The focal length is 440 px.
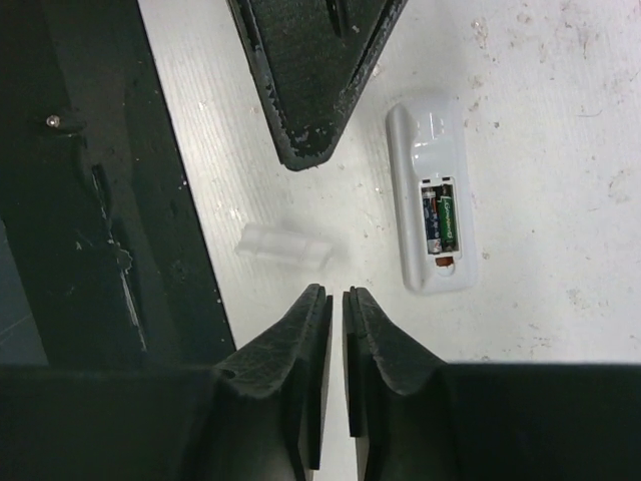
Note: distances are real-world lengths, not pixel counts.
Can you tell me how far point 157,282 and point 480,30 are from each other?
291 millimetres

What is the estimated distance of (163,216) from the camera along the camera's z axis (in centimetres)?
31.4

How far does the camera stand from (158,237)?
1.035 ft

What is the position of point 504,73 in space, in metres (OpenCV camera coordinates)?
(0.131, -0.119, 0.301)

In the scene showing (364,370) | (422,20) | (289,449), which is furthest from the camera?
(422,20)

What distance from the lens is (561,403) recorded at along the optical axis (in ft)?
0.10

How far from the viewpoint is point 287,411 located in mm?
61

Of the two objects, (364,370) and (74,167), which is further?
(74,167)

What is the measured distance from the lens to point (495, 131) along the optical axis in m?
0.30

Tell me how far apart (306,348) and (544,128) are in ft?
0.94

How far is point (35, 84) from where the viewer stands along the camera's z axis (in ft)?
1.00

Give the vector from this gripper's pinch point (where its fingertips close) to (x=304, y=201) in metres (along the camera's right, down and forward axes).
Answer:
(-0.016, -0.045, 0.162)

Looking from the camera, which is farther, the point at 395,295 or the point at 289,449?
the point at 395,295

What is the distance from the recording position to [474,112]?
0.30 meters

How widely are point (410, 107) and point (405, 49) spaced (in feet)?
0.16

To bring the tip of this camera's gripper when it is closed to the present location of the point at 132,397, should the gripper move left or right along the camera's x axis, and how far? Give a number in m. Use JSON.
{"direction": "left", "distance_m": 0.019}

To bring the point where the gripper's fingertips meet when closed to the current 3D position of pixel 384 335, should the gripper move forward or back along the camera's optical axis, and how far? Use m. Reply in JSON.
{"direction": "back", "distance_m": 0.053}

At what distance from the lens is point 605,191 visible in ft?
1.00

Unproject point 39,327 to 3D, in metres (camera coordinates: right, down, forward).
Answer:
(-0.201, 0.062, 0.321)

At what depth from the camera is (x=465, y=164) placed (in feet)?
0.96

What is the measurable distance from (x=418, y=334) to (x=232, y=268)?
0.471ft

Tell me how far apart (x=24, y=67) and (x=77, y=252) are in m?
0.13

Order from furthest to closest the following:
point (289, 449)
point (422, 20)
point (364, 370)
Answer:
point (422, 20)
point (364, 370)
point (289, 449)

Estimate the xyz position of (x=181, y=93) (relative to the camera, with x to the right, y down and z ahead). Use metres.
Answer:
(-0.096, -0.102, 0.307)

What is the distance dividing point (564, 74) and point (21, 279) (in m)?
0.41

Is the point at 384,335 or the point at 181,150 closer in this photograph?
the point at 384,335

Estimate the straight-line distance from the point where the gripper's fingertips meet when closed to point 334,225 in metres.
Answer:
0.17
